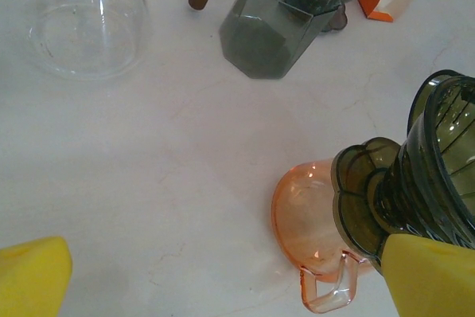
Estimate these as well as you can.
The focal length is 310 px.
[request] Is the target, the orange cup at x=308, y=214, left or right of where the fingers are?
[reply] Right.
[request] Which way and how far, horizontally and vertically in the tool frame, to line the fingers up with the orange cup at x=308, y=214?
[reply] 2.7 in right, 3.7 in down.
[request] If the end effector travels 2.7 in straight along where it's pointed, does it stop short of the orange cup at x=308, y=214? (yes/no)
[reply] Yes.
